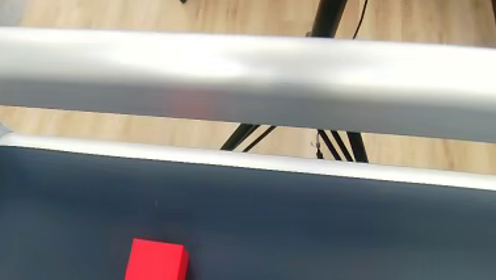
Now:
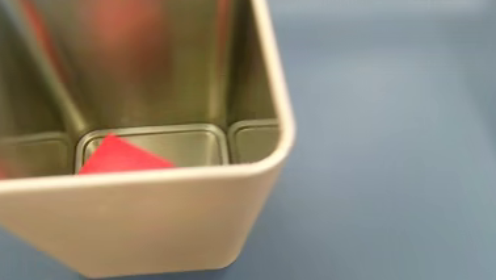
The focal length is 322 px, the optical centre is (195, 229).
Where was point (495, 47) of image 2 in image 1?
out of view
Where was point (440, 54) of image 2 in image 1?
out of view
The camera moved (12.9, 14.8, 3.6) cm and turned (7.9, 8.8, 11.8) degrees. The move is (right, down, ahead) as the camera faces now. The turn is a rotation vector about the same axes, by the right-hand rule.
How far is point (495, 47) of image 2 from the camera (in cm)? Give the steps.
Same point in image 1: out of view, so can't triangulate
Estimated depth ≈ 19.6 cm
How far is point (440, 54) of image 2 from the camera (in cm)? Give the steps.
Same point in image 1: out of view, so can't triangulate
Estimated depth ≈ 19.5 cm
